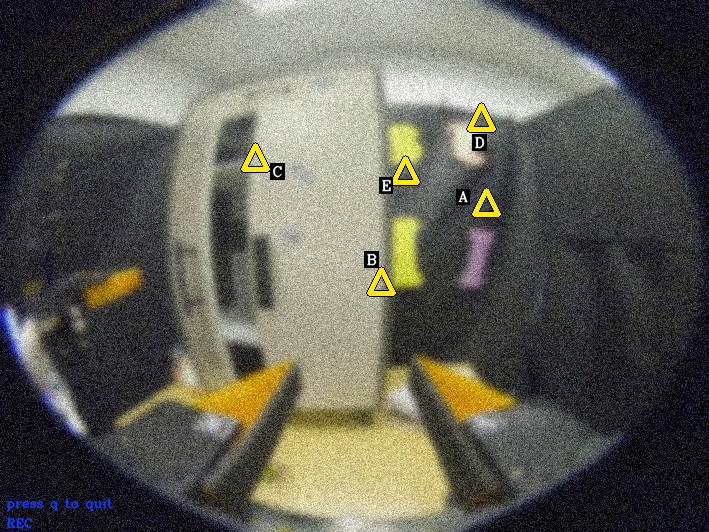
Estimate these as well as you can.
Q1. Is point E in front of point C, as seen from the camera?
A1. Nope.

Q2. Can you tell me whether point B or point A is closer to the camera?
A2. Point B is closer to the camera.

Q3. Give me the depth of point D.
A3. Depth: 0.789 m.

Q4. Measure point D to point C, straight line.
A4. I'd say 1.084 m.

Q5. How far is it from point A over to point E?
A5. Roughly 0.379 m.

